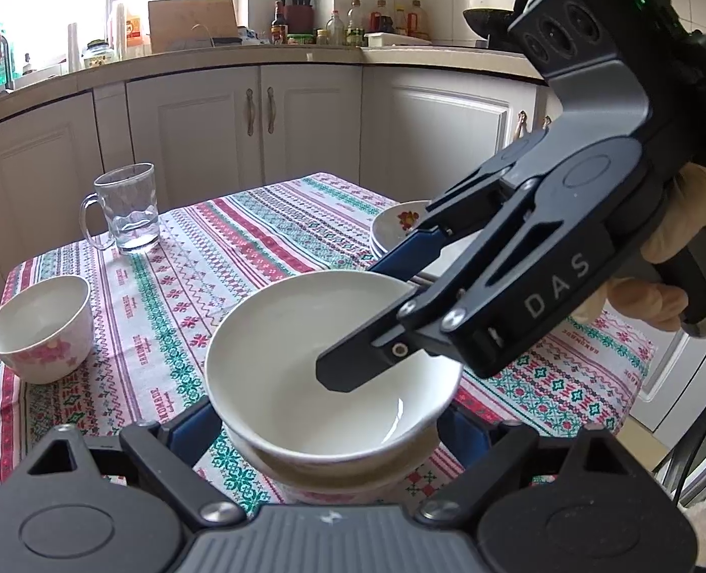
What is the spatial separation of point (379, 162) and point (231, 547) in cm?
128.5

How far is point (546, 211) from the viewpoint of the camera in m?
0.095

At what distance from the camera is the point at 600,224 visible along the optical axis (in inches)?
3.06

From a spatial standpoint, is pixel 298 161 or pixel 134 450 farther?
pixel 298 161

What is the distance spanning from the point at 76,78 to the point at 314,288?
35.67 inches

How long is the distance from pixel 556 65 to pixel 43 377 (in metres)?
0.373

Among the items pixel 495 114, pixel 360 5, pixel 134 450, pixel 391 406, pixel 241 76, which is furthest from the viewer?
pixel 360 5

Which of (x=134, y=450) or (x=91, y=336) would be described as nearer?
(x=134, y=450)

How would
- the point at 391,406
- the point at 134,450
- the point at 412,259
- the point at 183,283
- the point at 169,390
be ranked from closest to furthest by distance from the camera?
the point at 134,450 → the point at 391,406 → the point at 412,259 → the point at 169,390 → the point at 183,283

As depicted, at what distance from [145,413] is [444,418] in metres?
0.201

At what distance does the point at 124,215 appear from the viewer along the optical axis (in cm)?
38.6

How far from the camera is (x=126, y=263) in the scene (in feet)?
1.290

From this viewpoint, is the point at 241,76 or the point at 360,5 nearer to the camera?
the point at 241,76

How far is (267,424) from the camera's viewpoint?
160 millimetres

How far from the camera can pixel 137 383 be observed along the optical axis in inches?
9.47

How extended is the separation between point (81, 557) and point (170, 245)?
1.465 ft

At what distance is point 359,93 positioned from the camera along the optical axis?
3.853ft

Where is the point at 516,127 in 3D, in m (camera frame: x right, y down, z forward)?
(0.396, -0.388, 0.793)

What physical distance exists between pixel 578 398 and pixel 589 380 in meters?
0.027

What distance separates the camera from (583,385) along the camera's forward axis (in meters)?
0.247

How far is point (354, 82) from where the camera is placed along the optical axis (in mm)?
1140

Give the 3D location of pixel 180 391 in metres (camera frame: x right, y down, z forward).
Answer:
(-0.121, 0.073, 0.239)

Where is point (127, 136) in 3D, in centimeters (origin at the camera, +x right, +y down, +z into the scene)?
(-57.7, -40.3, 79.7)
